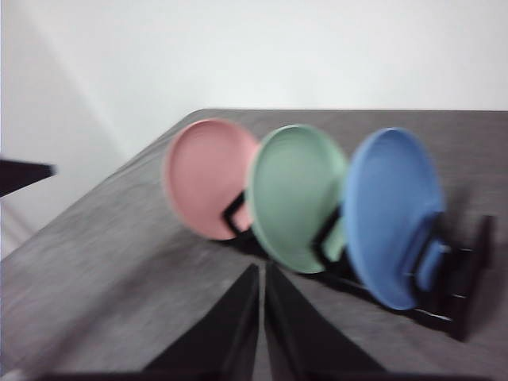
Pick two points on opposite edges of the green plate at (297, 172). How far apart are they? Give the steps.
Actual span ≈ 18.9 cm
Edge pixels: (276, 259), (310, 126)
Span in the image = √((310 − 276)² + (259 − 126)²) = 137 px
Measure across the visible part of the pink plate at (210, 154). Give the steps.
Actual span ≈ 18.9 cm
Edge pixels: (191, 228), (220, 119)
Span in the image = √((220 − 191)² + (228 − 119)²) = 113 px
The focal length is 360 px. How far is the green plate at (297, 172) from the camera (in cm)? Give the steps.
Depth = focal length × actual span ÷ span in the image = 360 × 18.9 ÷ 137 = 49.7 cm
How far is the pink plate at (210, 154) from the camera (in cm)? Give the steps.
Depth = focal length × actual span ÷ span in the image = 360 × 18.9 ÷ 113 = 60.2 cm
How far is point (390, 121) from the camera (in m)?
0.745
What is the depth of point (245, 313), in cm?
8.8
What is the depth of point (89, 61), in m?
1.376
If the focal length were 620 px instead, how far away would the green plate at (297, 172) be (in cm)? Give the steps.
Depth = focal length × actual span ÷ span in the image = 620 × 18.9 ÷ 137 = 85.5 cm
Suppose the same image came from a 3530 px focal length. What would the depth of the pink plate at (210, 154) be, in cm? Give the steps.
Depth = focal length × actual span ÷ span in the image = 3530 × 18.9 ÷ 113 = 590.4 cm
